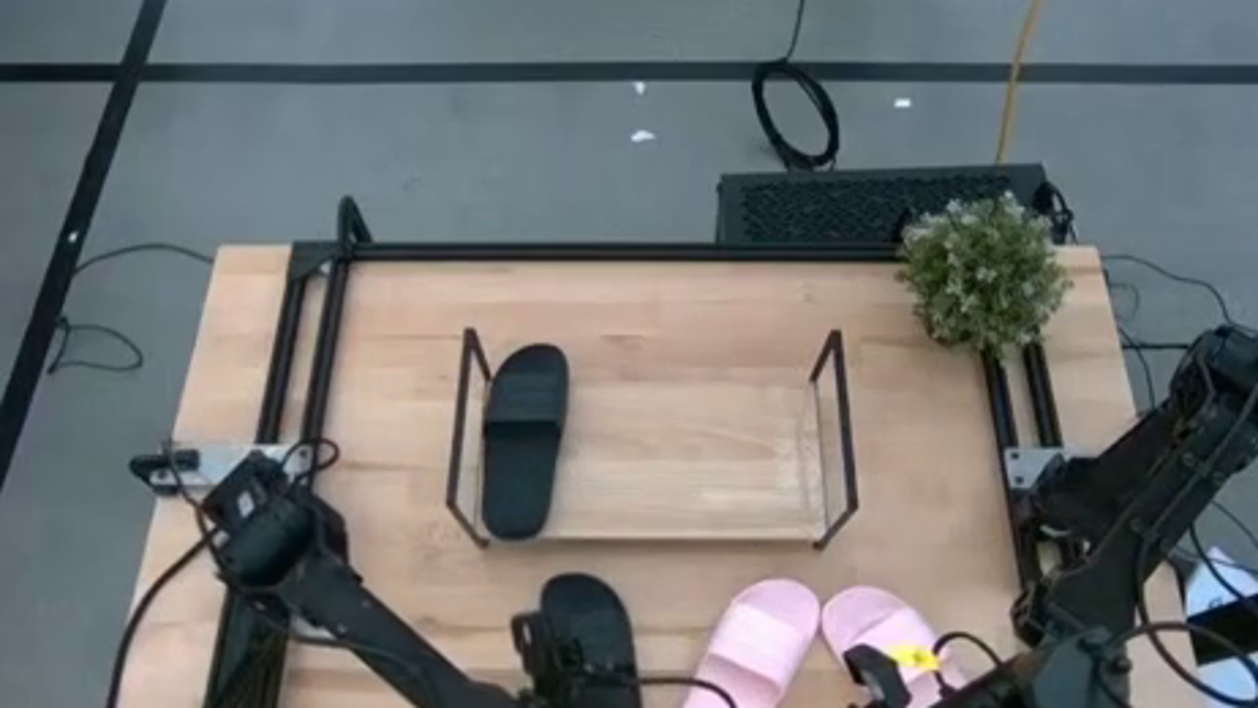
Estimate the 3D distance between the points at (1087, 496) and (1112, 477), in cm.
4.3
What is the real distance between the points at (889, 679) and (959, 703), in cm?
7.7
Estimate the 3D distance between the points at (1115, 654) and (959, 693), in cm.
11.5
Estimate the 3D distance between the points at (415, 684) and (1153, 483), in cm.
56.7
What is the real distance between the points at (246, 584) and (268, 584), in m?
0.017
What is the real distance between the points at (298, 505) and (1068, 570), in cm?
60.5
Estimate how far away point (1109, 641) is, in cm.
56.7
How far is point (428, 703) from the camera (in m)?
0.638
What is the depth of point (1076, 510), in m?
0.881
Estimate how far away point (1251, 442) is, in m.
0.625
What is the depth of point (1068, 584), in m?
0.649
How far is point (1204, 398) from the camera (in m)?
0.646
